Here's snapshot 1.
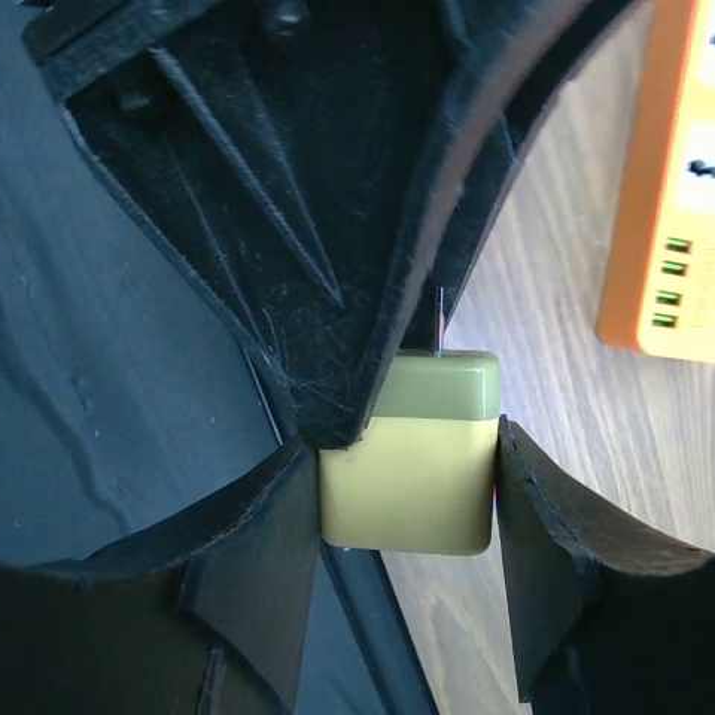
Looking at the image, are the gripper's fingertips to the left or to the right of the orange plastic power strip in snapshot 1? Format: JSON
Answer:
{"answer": "left"}
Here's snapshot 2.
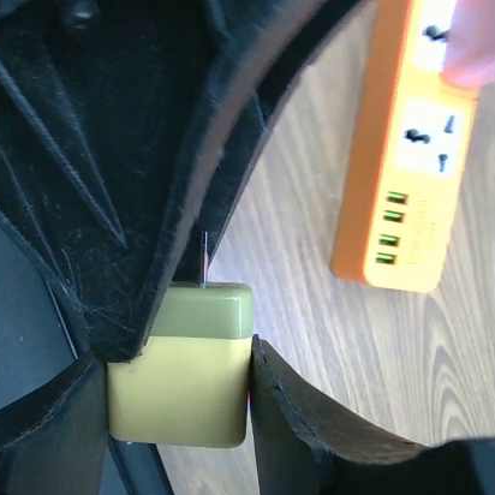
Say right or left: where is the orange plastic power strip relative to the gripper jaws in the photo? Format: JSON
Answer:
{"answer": "right"}
